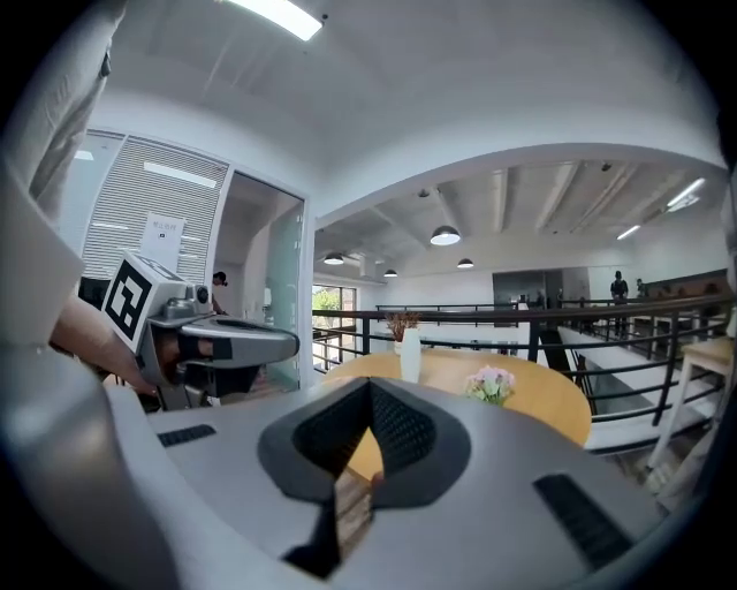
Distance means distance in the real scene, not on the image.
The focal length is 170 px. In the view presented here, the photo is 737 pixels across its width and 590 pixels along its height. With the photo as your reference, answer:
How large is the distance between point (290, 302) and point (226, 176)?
1383mm

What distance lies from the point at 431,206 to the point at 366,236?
84.77 inches

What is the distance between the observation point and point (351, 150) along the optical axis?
1.752 meters

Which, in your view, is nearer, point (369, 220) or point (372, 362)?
point (372, 362)

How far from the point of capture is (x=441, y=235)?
2.435 metres

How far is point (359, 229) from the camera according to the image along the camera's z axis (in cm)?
475.9

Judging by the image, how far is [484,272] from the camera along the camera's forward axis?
199.69 inches

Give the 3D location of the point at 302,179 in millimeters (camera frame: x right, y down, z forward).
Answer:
(-791, -1334, 1740)

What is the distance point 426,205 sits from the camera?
12.079 ft

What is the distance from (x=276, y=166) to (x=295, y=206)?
522mm

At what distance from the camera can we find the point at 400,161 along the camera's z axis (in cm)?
131.1

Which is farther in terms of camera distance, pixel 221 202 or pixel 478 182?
pixel 478 182

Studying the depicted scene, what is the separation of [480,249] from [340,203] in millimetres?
5152

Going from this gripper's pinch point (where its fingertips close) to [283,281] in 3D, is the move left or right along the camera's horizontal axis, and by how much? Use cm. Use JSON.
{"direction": "left", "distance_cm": 100.6}

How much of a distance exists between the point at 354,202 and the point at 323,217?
47.7cm

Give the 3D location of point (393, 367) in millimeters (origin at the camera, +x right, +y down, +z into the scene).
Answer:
(103, 328, 733)

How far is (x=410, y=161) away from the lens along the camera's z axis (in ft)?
4.081

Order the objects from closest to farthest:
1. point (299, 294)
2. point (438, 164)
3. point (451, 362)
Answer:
point (451, 362), point (438, 164), point (299, 294)

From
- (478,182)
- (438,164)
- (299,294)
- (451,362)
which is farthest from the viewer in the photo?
(478,182)

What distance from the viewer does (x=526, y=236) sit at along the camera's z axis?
4126mm

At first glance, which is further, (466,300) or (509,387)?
(466,300)

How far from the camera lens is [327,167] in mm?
2007

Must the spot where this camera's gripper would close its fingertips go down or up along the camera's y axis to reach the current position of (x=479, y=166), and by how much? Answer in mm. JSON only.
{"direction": "up", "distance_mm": 982}

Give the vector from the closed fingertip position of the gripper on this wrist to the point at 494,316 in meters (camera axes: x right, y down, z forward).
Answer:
(0.729, 0.080, 0.771)

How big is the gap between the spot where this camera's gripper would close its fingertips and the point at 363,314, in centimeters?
144.7

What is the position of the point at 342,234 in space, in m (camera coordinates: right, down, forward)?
(-0.819, -1.757, 4.994)

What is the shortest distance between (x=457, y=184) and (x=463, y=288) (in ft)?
11.451
